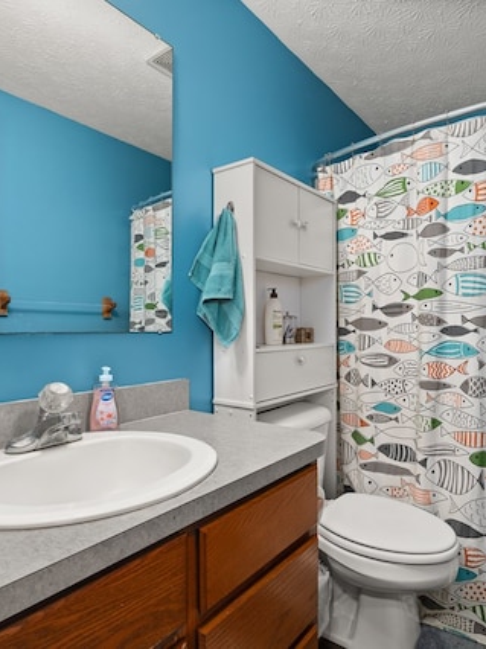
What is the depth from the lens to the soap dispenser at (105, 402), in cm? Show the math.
Edges: (103, 366), (103, 430)
True size across the line of sight ≈ 17.0 cm
Size in the image = 430 - 366 = 64 px
Focal length ≈ 410 px
Depth = focal length · true size / size in the image = 410 · 17.0 / 64 = 108.9 cm
